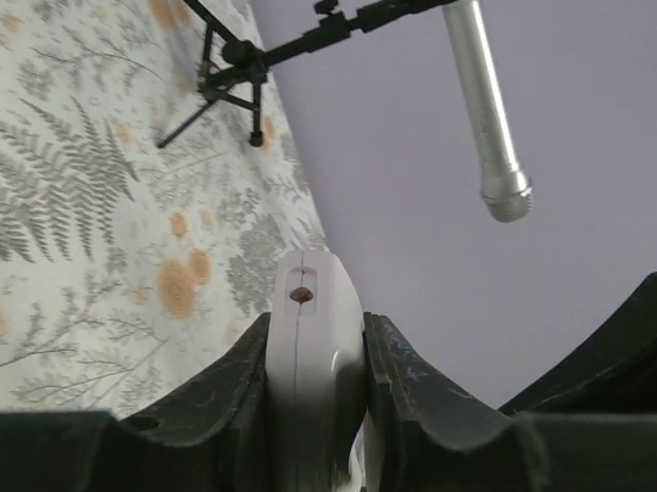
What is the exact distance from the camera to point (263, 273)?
54.3cm

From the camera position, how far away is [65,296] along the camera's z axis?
0.30m

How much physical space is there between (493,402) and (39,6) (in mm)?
718

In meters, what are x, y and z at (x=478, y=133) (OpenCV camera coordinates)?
(0.136, -0.102, 0.475)

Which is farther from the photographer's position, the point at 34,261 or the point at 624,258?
the point at 624,258

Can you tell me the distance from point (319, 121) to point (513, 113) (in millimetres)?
258

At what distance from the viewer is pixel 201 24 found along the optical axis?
551 mm

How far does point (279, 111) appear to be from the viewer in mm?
708

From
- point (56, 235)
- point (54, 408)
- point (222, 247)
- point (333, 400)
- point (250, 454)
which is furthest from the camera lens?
point (222, 247)

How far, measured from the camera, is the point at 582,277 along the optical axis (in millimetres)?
696

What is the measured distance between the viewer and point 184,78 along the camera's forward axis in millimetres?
491

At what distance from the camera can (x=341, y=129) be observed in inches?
28.87

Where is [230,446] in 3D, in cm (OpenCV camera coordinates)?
(-1.2, 2.5, 6.4)

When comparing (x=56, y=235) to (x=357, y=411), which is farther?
(x=56, y=235)

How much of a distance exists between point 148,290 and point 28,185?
0.10 metres

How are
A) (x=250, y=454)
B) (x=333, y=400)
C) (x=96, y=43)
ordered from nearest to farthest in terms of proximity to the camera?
(x=250, y=454) → (x=333, y=400) → (x=96, y=43)

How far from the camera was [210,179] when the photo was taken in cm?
48.9

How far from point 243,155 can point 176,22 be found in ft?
0.47

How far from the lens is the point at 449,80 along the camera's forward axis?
684 millimetres

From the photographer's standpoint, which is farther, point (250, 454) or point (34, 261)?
point (34, 261)

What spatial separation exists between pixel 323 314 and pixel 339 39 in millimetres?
392

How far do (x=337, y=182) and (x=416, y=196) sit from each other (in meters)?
0.11

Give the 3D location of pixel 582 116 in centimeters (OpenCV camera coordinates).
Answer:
(31.8, -16.2, 65.3)
